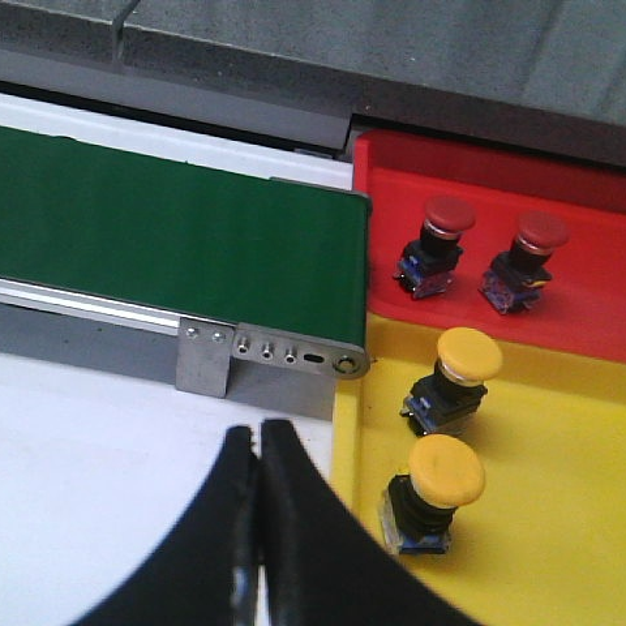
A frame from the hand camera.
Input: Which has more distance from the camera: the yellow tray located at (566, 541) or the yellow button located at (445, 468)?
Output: The yellow tray.
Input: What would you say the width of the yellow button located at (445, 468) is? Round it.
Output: 4 cm.
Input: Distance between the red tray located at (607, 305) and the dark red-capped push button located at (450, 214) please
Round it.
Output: 17 cm.
